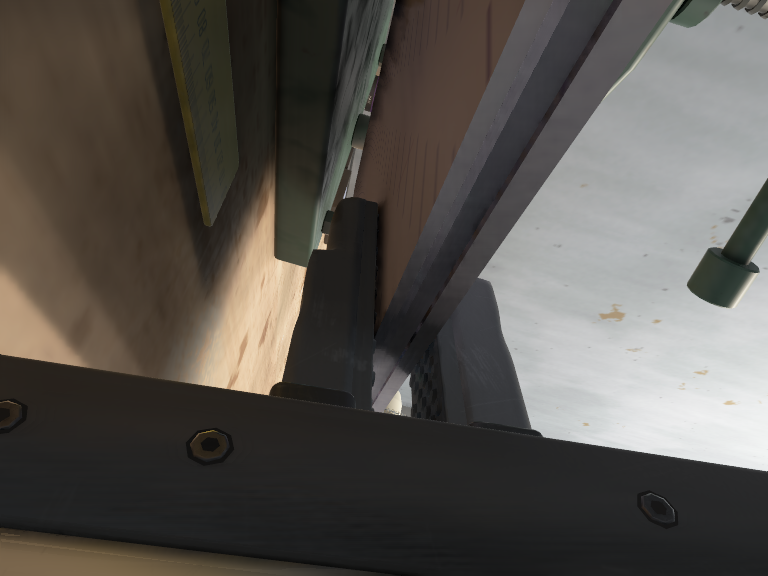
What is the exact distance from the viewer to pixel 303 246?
39.6cm

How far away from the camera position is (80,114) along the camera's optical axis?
0.115 meters

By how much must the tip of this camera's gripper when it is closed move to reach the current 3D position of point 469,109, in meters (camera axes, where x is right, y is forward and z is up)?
(0.006, -0.096, 0.004)

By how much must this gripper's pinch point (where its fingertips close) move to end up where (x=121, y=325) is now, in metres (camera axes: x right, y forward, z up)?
(-0.081, 0.016, -0.025)

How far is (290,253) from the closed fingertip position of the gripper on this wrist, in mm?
267

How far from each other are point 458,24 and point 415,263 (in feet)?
0.104

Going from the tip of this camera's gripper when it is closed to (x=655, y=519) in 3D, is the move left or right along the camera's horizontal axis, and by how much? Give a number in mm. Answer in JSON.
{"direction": "right", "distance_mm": 28}

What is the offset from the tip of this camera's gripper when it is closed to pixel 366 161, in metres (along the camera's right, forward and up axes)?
(-0.011, 0.118, 0.047)

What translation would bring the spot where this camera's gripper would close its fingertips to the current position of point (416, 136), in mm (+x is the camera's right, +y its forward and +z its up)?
(3, -57, 12)

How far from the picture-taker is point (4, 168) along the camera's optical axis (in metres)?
0.097

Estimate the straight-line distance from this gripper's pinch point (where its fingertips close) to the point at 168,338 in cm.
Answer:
11.4

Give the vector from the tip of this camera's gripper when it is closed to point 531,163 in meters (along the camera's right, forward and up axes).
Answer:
(0.013, -0.093, 0.000)

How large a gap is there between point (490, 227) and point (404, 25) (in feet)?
0.415

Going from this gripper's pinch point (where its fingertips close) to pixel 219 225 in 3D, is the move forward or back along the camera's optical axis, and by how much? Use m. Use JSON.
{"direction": "forward", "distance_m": 0.094}

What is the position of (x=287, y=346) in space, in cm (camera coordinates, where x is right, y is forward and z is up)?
(-13.4, 78.0, -8.1)

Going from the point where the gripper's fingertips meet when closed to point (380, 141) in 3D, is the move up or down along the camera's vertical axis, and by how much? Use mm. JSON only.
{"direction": "up", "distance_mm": 36}

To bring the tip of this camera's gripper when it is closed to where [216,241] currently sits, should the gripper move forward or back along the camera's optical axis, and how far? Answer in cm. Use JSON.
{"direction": "forward", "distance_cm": 9.7}

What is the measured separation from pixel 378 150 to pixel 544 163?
139 millimetres

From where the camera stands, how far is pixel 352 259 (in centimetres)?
11.8

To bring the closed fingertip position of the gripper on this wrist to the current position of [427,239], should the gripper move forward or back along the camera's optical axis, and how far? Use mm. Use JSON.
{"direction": "back", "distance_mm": 78}
